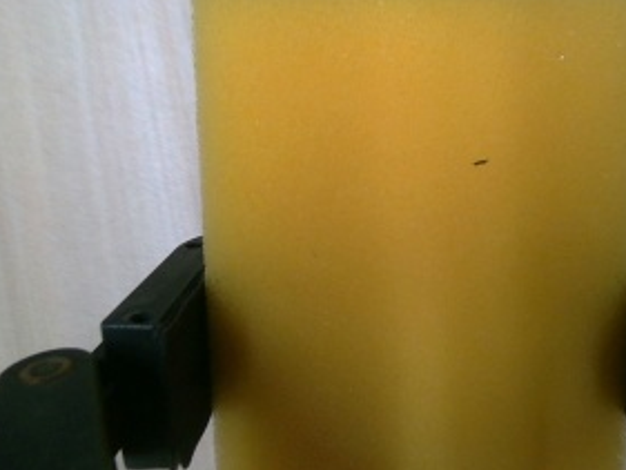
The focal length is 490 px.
Given 10 cm, is the sponge at x=426, y=235 nearer the camera than that? (Y/N)
Y.
Which object lies further away from the lens, point x=52, y=76 or point x=248, y=221? Tell me briefly.
Point x=52, y=76, I'd say.
distance camera point x=10, y=192
No need to be exact. Tell me briefly.
It's roughly 18 cm from the lens.
ok so point x=96, y=103 and point x=206, y=119, which one is further away from the camera in this shot
Tell me briefly.
Point x=96, y=103 is further.
